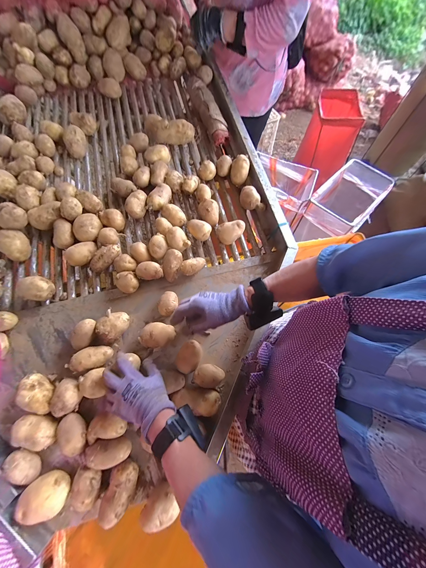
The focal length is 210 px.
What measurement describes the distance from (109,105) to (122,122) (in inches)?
4.57

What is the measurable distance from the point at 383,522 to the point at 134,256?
55.8cm

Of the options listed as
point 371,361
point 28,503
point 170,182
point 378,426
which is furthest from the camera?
point 170,182

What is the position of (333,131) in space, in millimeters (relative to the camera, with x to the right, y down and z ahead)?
(610, -770, 1063)

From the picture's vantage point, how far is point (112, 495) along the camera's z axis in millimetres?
378

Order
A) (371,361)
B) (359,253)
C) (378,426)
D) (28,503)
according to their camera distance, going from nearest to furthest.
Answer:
(378,426) < (371,361) < (359,253) < (28,503)

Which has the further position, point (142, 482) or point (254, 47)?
point (254, 47)

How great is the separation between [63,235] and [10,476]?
490mm

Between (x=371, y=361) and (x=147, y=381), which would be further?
(x=147, y=381)

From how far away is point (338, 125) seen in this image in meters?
1.026

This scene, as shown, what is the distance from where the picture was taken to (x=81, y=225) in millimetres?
528

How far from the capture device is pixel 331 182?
0.863 metres

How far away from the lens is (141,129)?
2.493 feet

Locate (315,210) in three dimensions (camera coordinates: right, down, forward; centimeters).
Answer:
(42.0, -30.3, 86.4)

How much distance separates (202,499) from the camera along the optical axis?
9.62 inches

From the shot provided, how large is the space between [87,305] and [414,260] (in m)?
0.604

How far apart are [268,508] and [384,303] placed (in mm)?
258

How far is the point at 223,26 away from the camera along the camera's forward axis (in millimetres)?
635

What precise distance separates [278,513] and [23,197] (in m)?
0.808

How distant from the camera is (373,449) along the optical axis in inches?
5.37

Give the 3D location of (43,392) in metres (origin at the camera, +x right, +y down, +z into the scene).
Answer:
(-0.346, 0.222, 0.431)

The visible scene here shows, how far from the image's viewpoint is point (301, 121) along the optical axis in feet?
6.567

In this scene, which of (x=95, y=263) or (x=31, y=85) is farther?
(x=31, y=85)
